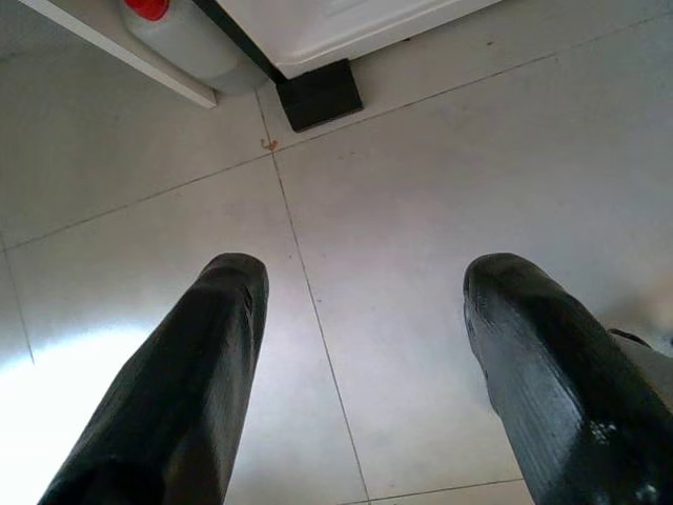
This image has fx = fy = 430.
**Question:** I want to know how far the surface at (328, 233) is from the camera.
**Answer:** It's roughly 69.2 centimeters from the lens.

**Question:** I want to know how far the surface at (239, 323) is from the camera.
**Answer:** It's roughly 7.7 centimeters from the lens.

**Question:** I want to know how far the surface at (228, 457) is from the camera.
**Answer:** It's roughly 7.6 centimeters from the lens.

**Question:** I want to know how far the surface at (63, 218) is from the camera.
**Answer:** It's roughly 84.2 centimeters from the lens.

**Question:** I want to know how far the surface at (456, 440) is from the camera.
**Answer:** It's roughly 65.6 centimeters from the lens.

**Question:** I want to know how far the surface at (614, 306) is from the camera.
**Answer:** It's roughly 59.9 centimeters from the lens.

